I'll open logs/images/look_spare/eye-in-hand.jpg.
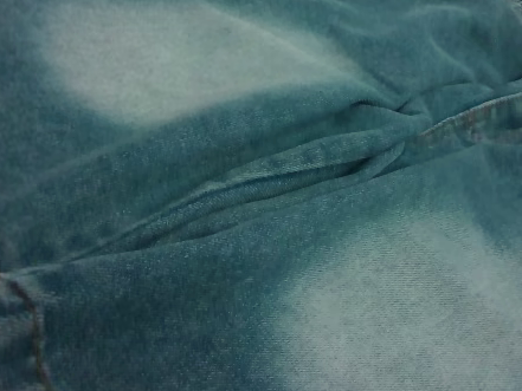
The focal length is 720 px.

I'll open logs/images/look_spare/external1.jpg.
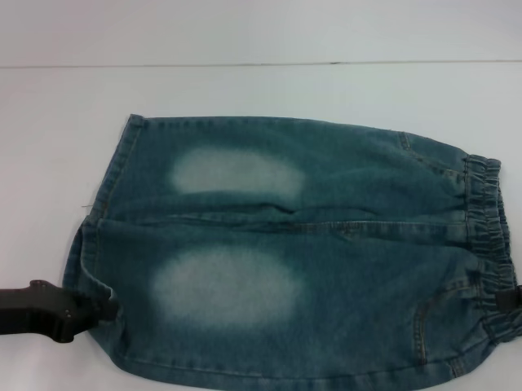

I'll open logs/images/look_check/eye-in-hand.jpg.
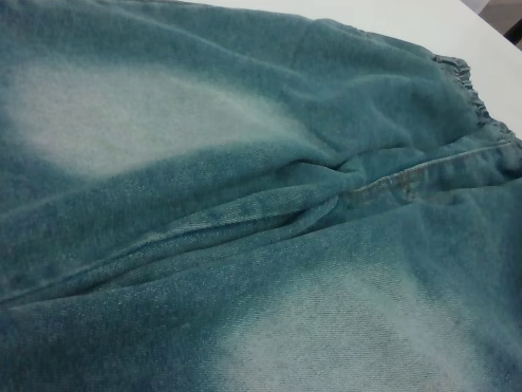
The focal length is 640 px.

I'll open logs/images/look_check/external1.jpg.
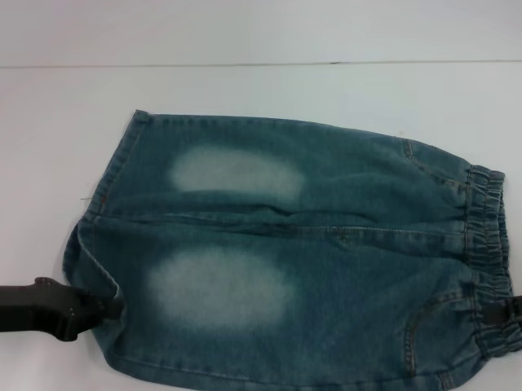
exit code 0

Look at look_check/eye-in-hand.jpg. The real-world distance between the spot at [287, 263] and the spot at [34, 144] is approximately 11.8 cm.
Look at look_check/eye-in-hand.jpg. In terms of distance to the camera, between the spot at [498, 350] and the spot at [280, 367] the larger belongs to the spot at [498, 350].
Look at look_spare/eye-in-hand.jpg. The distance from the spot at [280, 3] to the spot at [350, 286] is 18.1 cm.
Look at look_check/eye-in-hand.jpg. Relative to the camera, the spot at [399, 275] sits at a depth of 31.8 cm.
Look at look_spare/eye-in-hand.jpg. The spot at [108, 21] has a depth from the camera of 31.6 cm.
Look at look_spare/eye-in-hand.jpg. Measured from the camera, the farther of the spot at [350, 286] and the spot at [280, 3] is the spot at [280, 3].
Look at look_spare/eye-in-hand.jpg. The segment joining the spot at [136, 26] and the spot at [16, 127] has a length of 9.3 cm.
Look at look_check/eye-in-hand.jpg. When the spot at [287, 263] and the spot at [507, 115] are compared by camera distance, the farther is the spot at [507, 115].
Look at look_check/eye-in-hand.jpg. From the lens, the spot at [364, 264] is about 30.8 cm away.
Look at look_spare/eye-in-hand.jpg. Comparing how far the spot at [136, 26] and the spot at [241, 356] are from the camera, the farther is the spot at [136, 26].
